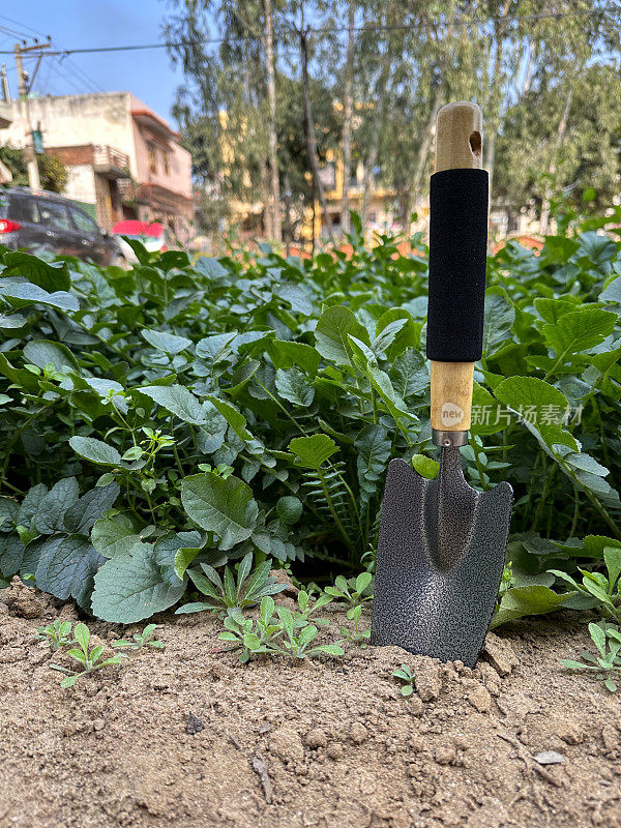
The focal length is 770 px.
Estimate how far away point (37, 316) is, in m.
0.582
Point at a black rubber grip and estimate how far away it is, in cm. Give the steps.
Location: (457, 265)
Opposite edges: (453, 360), (462, 170)
Span in the image = √((462 − 453)² + (360 − 170)²) = 190 px
True span ≈ 10.3 cm
Distance from the camera = focal length × true span ÷ span in the image = 770 × 10.3 ÷ 190 = 41.7 cm
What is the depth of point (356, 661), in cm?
41.5
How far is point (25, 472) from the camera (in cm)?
57.4
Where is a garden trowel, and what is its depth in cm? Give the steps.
Location: (445, 507)
Opposite edges: (433, 656), (462, 101)
Span in the image = √((462 − 433)² + (656 − 101)²) = 556 px
True span ≈ 31.4 cm
Distance from the camera = focal length × true span ÷ span in the image = 770 × 31.4 ÷ 556 = 43.5 cm
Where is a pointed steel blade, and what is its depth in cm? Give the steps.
Location: (439, 562)
Opposite edges: (431, 655), (449, 448)
Span in the image = √((449 − 431)² + (655 − 448)²) = 208 px
True span ≈ 12.1 cm
Distance from the camera = focal length × true span ÷ span in the image = 770 × 12.1 ÷ 208 = 44.8 cm
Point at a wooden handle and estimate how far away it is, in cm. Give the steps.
Location: (455, 156)
Opposite edges: (449, 430), (462, 100)
Span in the image = √((462 − 449)² + (430 − 100)²) = 330 px
True span ≈ 17.8 cm
Distance from the camera = focal length × true span ÷ span in the image = 770 × 17.8 ÷ 330 = 41.5 cm
